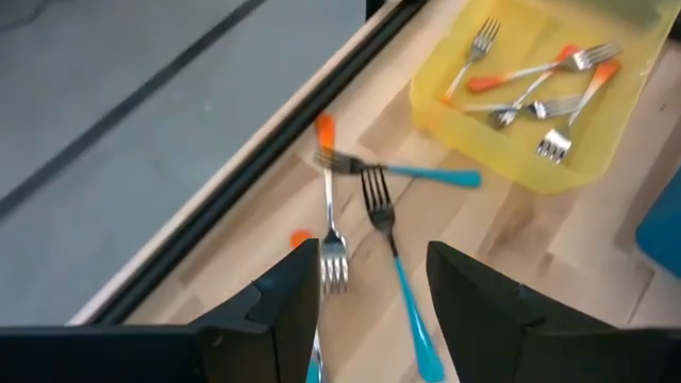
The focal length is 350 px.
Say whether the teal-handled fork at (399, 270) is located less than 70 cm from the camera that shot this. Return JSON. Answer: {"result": true}
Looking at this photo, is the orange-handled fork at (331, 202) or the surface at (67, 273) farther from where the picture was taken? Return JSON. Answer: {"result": "surface at (67, 273)"}
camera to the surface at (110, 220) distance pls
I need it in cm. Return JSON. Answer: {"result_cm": 127.7}
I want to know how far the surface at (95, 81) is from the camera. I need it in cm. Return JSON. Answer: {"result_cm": 152.4}
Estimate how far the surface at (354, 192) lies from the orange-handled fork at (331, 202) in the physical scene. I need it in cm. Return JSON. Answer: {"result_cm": 2.7}
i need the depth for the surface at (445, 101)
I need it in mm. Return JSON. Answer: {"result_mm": 390}
